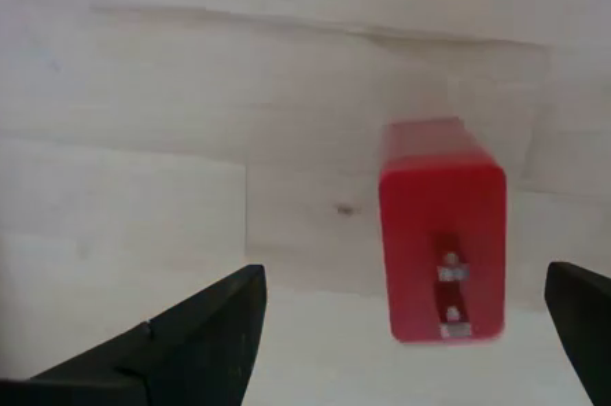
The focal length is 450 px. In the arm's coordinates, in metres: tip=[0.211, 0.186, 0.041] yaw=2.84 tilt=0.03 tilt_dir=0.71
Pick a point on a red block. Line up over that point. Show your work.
Red block: at (442, 229)
Where the gripper would land: (404, 278)
Offset right in the picture ≈ 0.007 m
Offset up in the picture ≈ 0.018 m
Picture right, in the arm's axes = (cos(yaw), sin(yaw)) = (cos(2.84), sin(2.84)) = (-0.955, 0.297)
Picture up, in the arm's axes = (-sin(yaw), cos(yaw)) = (-0.297, -0.955)
Move = offset right · picture right + offset up · picture up = 0.007 · (-0.955, 0.297) + 0.018 · (-0.297, -0.955) = (-0.012, -0.015) m
Target = tip + move = (0.211, 0.186) + (-0.012, -0.015) = (0.199, 0.171) m
Distance to move = √((-0.012)² + (-0.015)²) = 0.019 m
Lined up before the move (within 0.02 m)? 0.019 < 0.02, so yes
